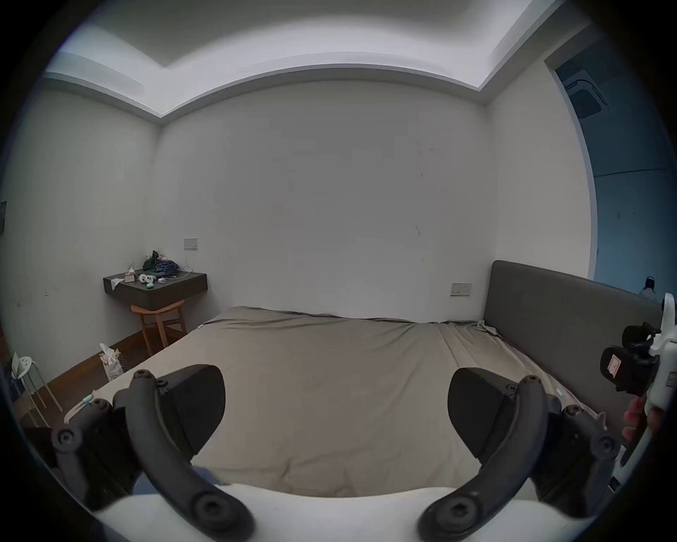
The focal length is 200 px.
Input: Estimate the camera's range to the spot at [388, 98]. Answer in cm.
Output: 112
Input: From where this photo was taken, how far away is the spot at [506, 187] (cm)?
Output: 106
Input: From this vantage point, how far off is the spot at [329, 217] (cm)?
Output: 132
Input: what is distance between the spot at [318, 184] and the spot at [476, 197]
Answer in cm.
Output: 116
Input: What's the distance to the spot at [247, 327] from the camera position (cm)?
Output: 113
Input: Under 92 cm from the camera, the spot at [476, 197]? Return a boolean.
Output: False
